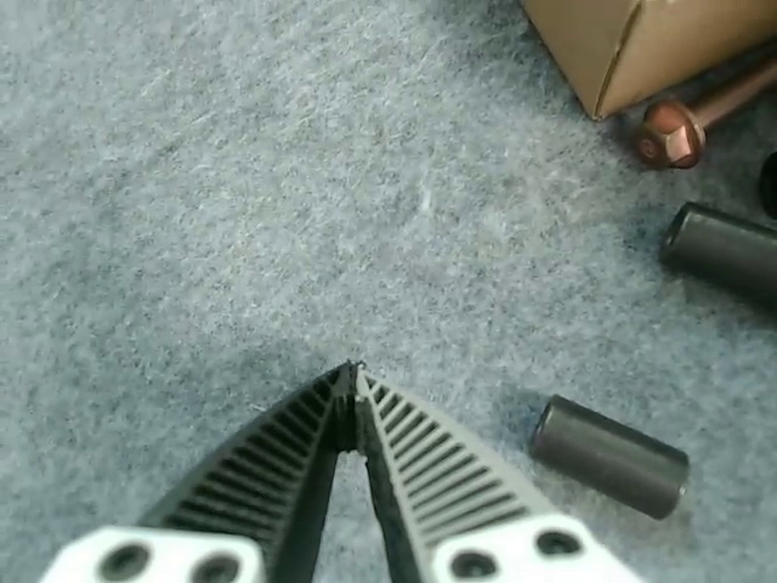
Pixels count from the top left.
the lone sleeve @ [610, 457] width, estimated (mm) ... 17
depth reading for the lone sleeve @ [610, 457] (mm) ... 132
